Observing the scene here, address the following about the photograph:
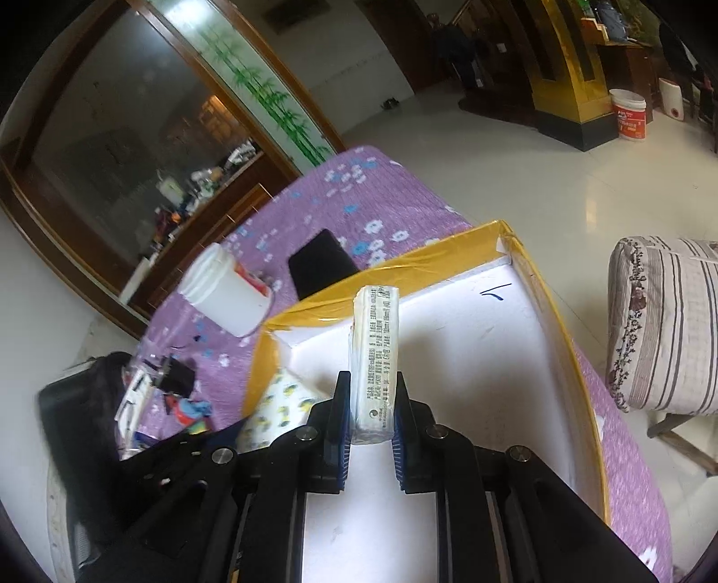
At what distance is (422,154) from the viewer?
2.061m

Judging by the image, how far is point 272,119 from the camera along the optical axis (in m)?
1.002

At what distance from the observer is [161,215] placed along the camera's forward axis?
107.5 centimetres

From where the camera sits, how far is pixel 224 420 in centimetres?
27.3

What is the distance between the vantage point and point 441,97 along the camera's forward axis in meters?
2.862

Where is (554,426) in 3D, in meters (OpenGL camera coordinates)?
(0.103, -0.064, -0.115)

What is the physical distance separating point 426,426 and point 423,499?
0.301 ft

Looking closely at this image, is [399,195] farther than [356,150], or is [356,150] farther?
[356,150]

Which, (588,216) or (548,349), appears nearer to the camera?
(548,349)

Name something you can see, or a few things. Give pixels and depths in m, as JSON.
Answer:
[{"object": "white tissue pack", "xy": [375, 354], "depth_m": 0.107}]

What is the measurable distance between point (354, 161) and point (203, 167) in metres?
1.008

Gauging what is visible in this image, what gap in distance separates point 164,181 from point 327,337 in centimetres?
144.9

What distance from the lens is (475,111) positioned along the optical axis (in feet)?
6.971

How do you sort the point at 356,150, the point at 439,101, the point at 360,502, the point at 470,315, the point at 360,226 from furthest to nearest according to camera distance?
the point at 439,101, the point at 356,150, the point at 360,226, the point at 470,315, the point at 360,502

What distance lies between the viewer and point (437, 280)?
8.23 inches

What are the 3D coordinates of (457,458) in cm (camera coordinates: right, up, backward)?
(2.5, -4.1, -6.5)

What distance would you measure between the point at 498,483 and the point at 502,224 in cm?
15.8

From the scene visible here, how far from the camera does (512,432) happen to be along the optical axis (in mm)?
129
